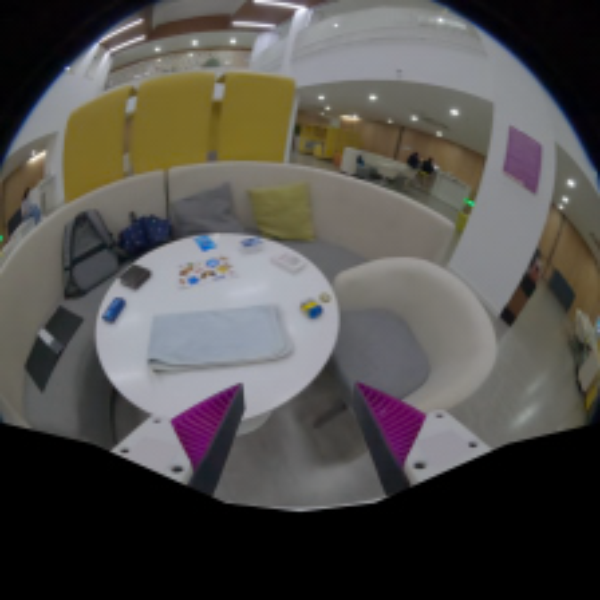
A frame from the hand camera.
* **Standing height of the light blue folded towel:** 1 inch
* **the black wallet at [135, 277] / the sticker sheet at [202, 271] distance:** 10 inches
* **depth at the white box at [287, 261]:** 34 inches
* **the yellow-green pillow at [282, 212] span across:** 14 inches
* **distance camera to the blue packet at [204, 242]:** 37 inches
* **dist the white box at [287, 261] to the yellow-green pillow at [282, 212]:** 29 inches
